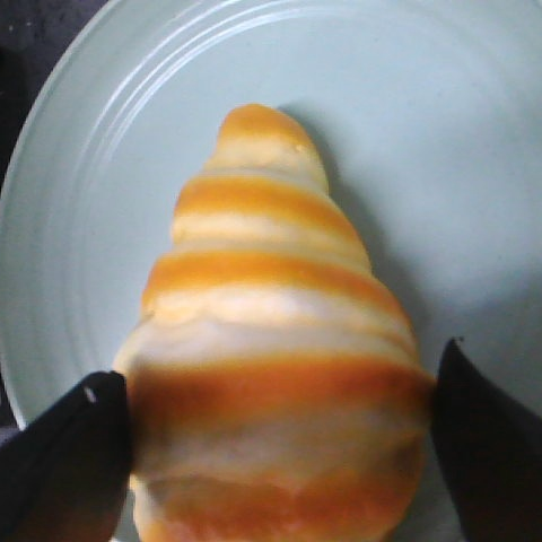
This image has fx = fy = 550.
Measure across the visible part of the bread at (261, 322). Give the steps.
Actual size ≈ 6.2 cm
Edges: (139, 322), (409, 322)
Apparent size = 409 - 139 = 270 px
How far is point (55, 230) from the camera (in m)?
0.20
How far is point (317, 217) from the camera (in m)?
0.14
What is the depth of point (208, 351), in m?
0.12
